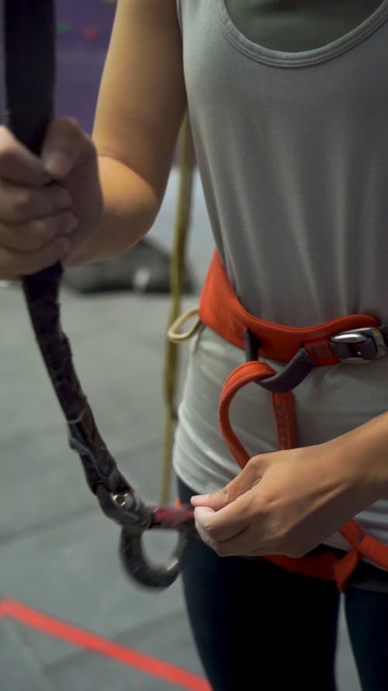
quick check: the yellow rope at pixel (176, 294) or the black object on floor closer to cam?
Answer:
yellow rope
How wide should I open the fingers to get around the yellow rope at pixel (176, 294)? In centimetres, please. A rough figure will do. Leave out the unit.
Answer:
1
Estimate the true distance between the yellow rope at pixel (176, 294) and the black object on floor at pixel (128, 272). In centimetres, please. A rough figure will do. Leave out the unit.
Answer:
291
